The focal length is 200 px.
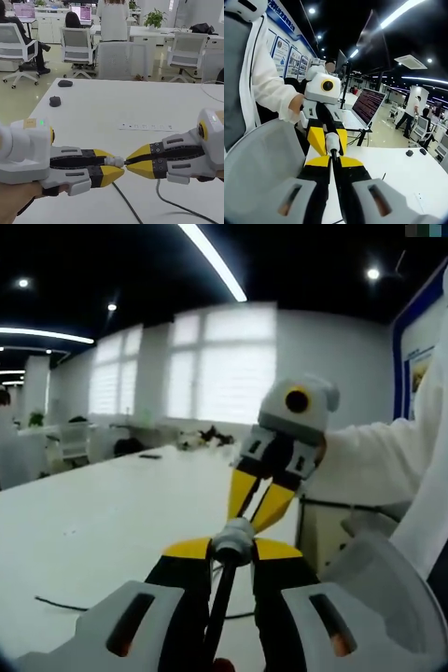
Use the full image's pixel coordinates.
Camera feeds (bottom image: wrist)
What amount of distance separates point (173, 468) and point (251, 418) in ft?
4.936

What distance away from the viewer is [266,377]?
2.257 m

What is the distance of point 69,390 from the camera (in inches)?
143.74

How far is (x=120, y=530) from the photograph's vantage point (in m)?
0.509

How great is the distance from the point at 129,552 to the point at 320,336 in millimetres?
2624

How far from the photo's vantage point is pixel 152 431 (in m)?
2.480

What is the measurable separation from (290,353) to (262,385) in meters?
0.529

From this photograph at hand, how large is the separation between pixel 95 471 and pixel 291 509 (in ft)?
3.403

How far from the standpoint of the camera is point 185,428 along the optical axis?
271.8 cm

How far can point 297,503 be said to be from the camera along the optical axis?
30.62 inches

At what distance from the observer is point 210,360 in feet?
8.049

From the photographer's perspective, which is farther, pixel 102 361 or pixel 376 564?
pixel 102 361

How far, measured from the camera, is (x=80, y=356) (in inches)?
133.56

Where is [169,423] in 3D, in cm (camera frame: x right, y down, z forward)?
(-79.8, -36.1, 279.5)

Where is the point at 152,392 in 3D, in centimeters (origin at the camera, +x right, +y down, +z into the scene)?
(-110.6, -85.7, 282.8)

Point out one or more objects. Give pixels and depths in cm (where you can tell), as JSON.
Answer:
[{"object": "cable", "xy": [217, 606]}, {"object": "gland", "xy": [233, 542], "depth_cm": 9.2}]

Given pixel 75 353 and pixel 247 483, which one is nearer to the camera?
pixel 247 483

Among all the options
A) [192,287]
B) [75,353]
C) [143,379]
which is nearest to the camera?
[192,287]
